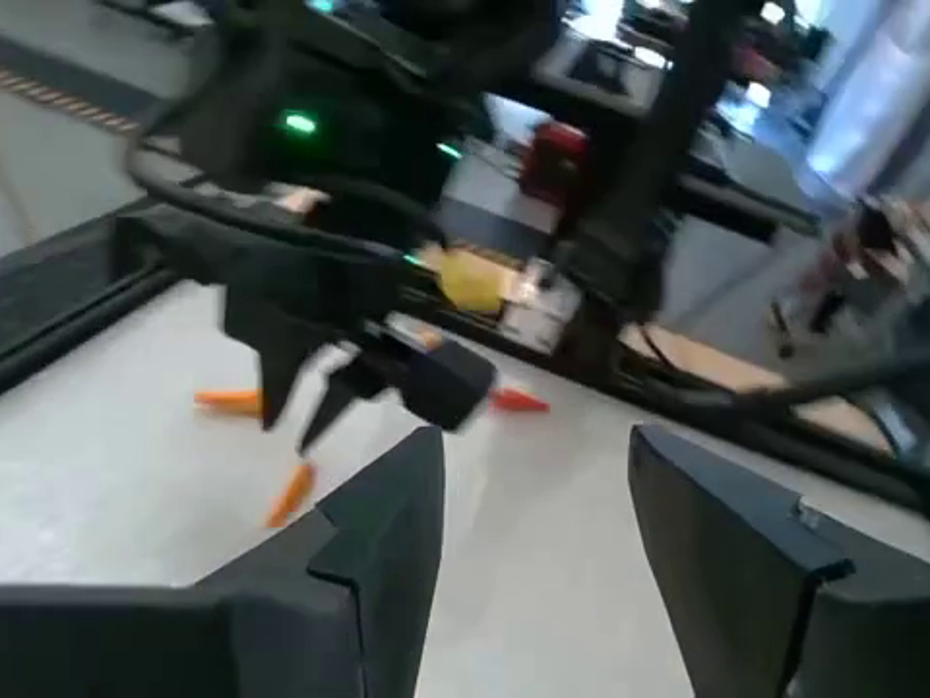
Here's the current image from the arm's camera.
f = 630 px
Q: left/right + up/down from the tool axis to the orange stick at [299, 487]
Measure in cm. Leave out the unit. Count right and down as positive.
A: (-12.7, 16.4)
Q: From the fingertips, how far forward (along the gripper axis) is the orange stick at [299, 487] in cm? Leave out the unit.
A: 25.6
